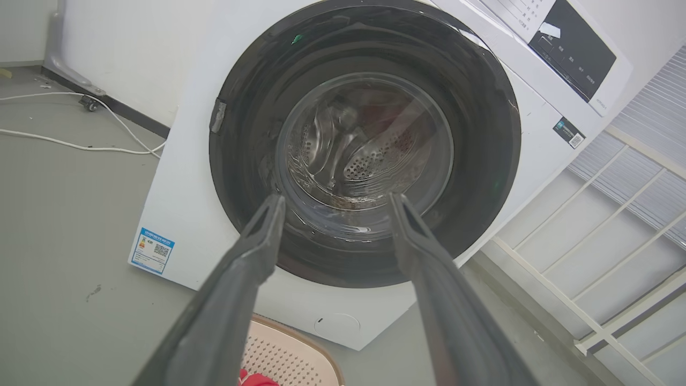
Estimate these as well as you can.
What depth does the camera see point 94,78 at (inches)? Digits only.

36.7

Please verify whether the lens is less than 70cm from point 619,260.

Nope

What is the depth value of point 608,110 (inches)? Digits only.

16.7

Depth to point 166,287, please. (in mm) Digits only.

593

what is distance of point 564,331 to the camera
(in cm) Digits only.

165.3

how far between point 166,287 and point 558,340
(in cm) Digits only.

220.7

